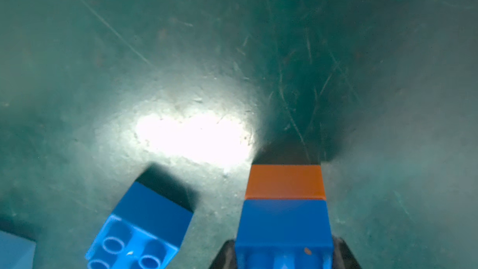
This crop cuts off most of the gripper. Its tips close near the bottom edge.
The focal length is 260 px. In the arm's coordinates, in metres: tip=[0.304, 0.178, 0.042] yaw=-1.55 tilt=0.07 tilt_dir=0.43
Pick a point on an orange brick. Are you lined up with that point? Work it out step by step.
Orange brick: pixel (275, 181)
Going straight down, the gripper lands at: (278, 256)
Gap right in the picture ≈ -0.002 m
Gap up in the picture ≈ 0.013 m
Picture right, in the arm's axes = (cos(yaw), sin(yaw)) = (cos(-1.55), sin(-1.55)) = (0.021, -1.000)
Picture up, in the arm's axes = (-sin(yaw), cos(yaw)) = (1.000, 0.021)
Move = gap right · picture right + gap up · picture up = -0.002 · (0.021, -1.000) + 0.013 · (1.000, 0.021) = (0.013, 0.002) m
Goal = tip + move = (0.304, 0.178) + (0.013, 0.002) = (0.317, 0.180) m
Length of the move = √(0.013² + 0.002²) = 0.013 m
Lined up (within 0.02 m)? 0.013 < 0.02, so yes
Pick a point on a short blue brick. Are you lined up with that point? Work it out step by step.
Short blue brick: pixel (137, 241)
Going straight down, the gripper lands at: (278, 256)
Gap right in the picture ≈ -0.062 m
Gap up in the picture ≈ -0.012 m, ignoring height (the point only appears above the landing spot because of the viewpoint)
Picture right, in the arm's axes = (cos(yaw), sin(yaw)) = (cos(-1.55), sin(-1.55)) = (0.021, -1.000)
Picture up, in the arm's axes = (-sin(yaw), cos(yaw)) = (1.000, 0.021)
Move = gap right · picture right + gap up · picture up = -0.062 · (0.021, -1.000) + (-0.012) · (1.000, 0.021) = (-0.013, 0.062) m
Goal = tip + move = (0.304, 0.178) + (-0.013, 0.062) = (0.291, 0.240) m
Length of the move = √((-0.013)² + 0.062²) = 0.063 m
Lined up (within 0.02 m)? 0.063 ≥ 0.02, so no
